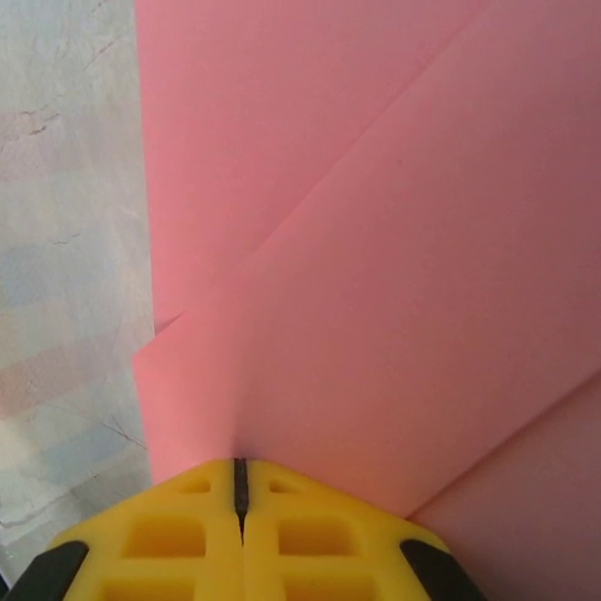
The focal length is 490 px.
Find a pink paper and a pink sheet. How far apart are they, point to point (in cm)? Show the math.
Pink paper: pixel (262, 88), depth ≈ 6.5 cm
Pink sheet: pixel (451, 282), depth ≈ 5.4 cm
Difference in the image plane ≈ 3.3 cm
Depth difference = 6.5 - 5.4 = 1.1 cm
Straight-line distance = √(difference in the image plane² + depth difference²) = √(3.3² + 1.1²) = 3.5 cm
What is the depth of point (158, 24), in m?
0.075
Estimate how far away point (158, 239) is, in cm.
9.3
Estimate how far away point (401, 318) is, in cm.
6.0
